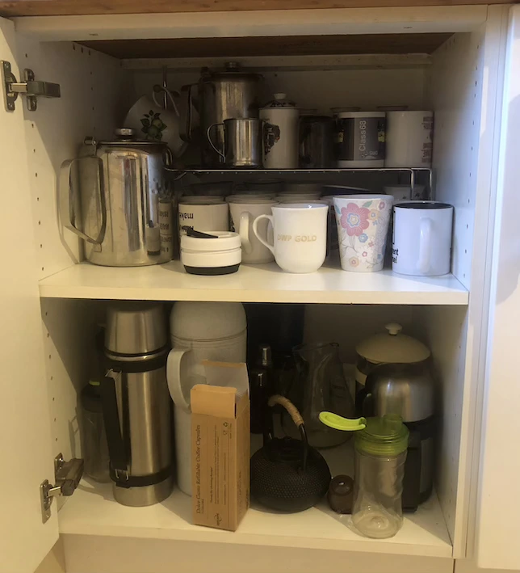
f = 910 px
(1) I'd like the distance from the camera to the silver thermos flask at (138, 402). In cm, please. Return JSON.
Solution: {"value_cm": 129.9}
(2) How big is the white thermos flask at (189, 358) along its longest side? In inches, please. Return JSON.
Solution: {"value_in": 10.8}
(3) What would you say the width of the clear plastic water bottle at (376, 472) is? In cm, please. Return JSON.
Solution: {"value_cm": 6.8}
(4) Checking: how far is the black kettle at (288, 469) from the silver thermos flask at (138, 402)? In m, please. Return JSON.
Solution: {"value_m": 0.235}
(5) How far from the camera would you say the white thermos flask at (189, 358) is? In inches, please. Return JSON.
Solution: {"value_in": 51.4}
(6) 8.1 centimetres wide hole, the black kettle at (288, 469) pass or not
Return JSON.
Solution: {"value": false}
